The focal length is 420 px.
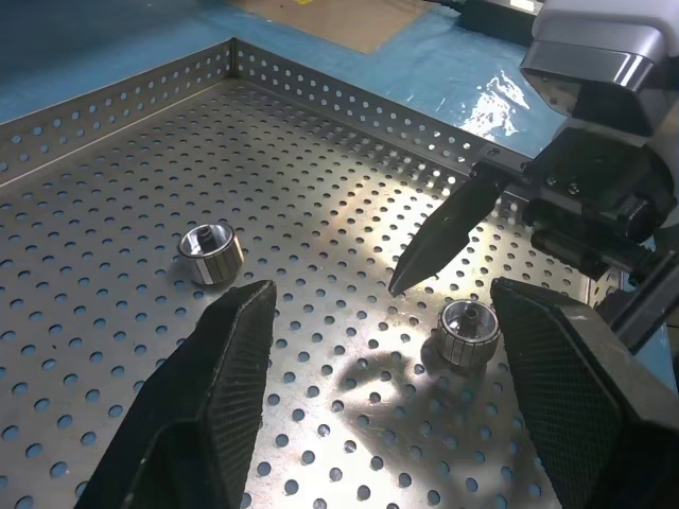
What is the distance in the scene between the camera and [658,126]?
135 mm

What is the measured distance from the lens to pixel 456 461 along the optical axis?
0.20 metres

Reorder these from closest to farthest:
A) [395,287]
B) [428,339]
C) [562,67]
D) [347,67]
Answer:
[562,67] < [395,287] < [428,339] < [347,67]

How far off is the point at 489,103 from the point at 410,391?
399mm

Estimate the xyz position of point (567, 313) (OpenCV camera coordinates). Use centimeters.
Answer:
(4.2, 1.0, 7.5)

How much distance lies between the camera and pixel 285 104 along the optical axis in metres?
0.42

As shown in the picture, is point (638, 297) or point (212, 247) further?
point (212, 247)

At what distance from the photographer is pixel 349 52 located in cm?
54.9

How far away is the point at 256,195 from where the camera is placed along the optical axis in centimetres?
32.0

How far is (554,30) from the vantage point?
13.2 cm

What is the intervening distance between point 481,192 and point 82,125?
12.19 inches

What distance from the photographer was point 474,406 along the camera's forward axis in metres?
0.22

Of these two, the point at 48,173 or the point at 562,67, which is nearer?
the point at 562,67

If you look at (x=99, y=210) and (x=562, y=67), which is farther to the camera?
(x=99, y=210)

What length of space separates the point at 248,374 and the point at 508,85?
577 mm

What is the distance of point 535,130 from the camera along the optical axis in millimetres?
459

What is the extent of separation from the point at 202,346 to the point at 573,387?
0.06 m

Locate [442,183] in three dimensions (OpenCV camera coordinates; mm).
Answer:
(92, -65, 361)

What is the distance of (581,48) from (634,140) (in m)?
0.05

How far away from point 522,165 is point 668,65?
0.07 m

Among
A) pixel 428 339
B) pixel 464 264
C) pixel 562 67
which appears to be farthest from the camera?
pixel 464 264

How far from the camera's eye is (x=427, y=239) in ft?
0.65

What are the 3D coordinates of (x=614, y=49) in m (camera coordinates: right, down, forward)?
(0.082, -0.062, 0.120)
